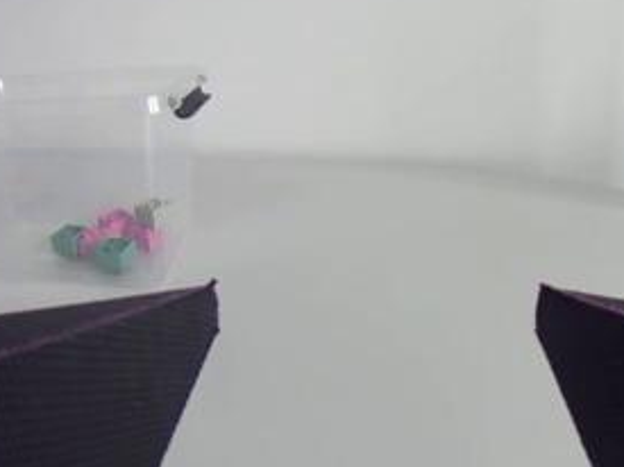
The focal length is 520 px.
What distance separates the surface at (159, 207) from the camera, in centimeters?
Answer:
43.4 cm
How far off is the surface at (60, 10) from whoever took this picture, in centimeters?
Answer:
75.9 cm
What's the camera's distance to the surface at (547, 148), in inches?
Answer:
30.1 in
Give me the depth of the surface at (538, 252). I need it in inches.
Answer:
19.9 in
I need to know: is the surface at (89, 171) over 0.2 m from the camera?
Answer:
Yes
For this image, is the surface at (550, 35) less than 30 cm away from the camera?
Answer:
No
